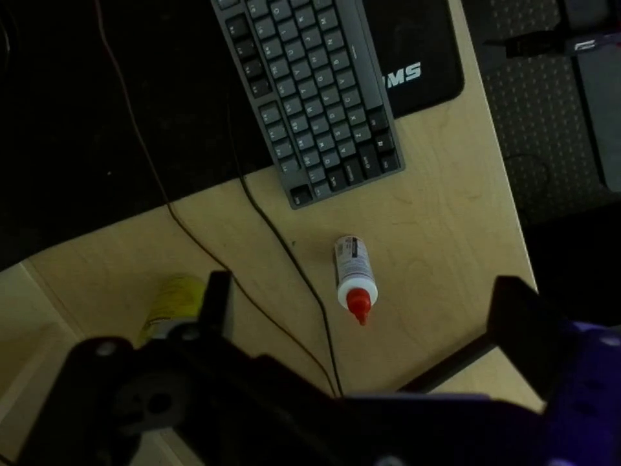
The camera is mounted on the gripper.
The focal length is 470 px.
Operator: depth from camera for the surface at (101, 20)
Robot: approx. 46.3 centimeters
Operator: depth from camera for the surface at (279, 144)
Robot: approx. 48.4 centimeters
Operator: depth from camera for the red-tipped white bottle at pixel (353, 263)
Robot: approx. 51.1 centimeters
Operator: depth from camera for the dark key at pixel (301, 195)
Robot: approx. 50.8 centimeters
Operator: depth from camera for the surface at (162, 270)
Robot: approx. 58.8 centimeters
Operator: depth from camera for the surface at (336, 74)
Robot: approx. 46.6 centimeters
Operator: How far is the surface at (345, 277) from where the picture was taken?
Robot: approx. 48.9 centimeters
Operator: Need depth of the surface at (211, 108) from the camera.
Robot: approx. 50.1 centimeters
